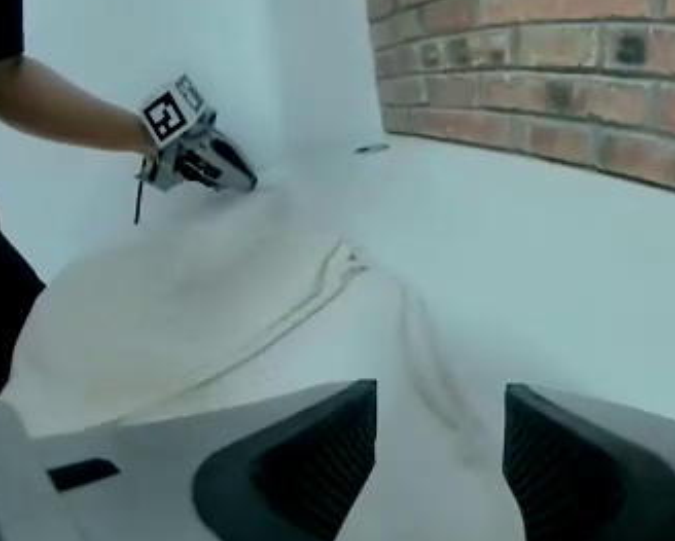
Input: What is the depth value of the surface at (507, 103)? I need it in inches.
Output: Roughly 13.2 inches from the viewpoint.
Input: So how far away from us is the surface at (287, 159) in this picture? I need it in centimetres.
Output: Roughly 62.5 centimetres from the viewpoint.
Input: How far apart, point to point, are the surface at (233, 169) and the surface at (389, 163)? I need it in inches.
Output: Close to 9.2 inches.
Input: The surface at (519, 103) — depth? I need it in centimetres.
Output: About 31.7 centimetres.
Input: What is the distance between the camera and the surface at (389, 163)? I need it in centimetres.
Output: I'd estimate 45.4 centimetres.
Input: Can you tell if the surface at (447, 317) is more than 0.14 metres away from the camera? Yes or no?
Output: Yes
